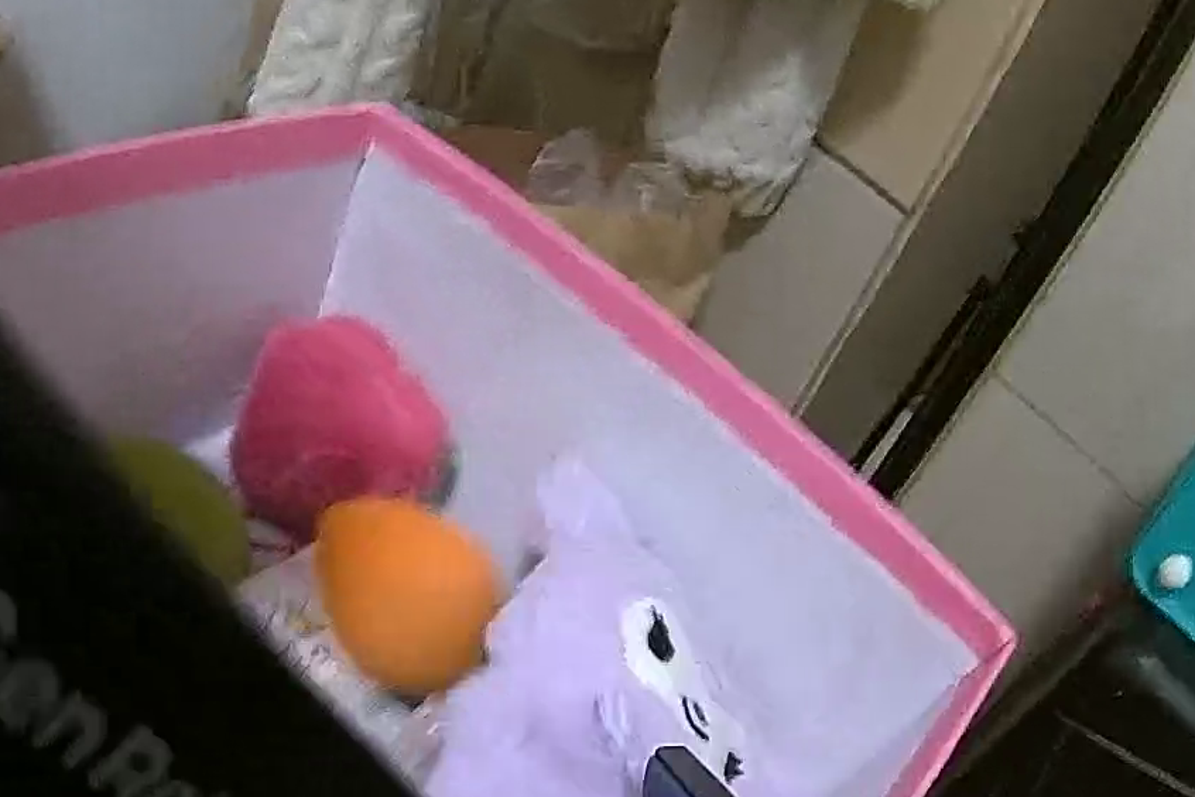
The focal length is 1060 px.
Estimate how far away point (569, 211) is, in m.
0.874
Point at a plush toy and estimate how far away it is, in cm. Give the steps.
Location: (338, 423)
Opposite edges: (230, 452), (427, 390)
Size in pixels = sqrt((427 - 230)**2 + (452 - 390)**2) = 207 px
Actual size ~ 5.4 cm
Distance = focal length * actual size / size in pixels = 1060 * 5.4 / 207 = 27.7 cm
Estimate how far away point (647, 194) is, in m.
0.917
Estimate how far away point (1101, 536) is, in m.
0.806
